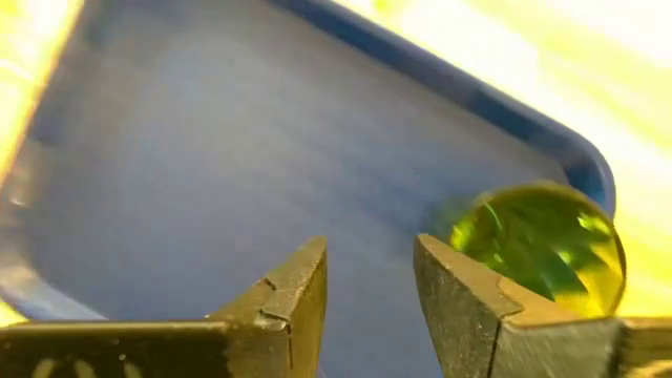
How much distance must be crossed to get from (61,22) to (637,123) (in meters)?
0.500

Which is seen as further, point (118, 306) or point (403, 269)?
point (118, 306)

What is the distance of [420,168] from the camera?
0.285 metres

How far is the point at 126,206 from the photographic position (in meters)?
0.306

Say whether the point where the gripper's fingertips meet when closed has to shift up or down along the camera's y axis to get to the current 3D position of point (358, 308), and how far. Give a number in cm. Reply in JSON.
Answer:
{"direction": "down", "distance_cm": 8.4}

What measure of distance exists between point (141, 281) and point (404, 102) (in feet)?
0.932

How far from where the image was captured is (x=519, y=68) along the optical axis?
0.901 ft

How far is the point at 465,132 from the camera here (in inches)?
10.98

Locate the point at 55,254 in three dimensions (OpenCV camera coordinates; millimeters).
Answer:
(-267, 60, 313)

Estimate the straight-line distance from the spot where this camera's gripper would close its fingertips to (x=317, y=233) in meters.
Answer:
0.189

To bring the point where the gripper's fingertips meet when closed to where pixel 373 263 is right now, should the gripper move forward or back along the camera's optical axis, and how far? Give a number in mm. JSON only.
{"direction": "forward", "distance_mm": 183}

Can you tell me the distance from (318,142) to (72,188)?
230 millimetres

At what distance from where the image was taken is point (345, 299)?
296 millimetres

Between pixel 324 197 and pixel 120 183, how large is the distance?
0.187 meters

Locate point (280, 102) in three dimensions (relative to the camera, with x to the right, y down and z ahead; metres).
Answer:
(-0.053, -0.075, 0.291)

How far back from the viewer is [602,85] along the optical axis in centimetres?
27.0

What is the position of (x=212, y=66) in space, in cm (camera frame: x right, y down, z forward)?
(-11.2, -10.7, 29.3)

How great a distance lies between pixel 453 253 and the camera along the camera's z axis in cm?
9.0

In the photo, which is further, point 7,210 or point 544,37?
point 7,210

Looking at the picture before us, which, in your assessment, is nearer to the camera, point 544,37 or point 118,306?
point 544,37

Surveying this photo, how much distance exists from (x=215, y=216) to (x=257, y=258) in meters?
0.052

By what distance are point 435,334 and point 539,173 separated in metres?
0.235

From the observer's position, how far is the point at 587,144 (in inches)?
9.97

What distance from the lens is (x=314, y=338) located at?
0.081 metres

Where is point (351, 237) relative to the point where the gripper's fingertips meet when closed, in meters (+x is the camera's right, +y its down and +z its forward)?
(-0.003, 0.022, 0.184)
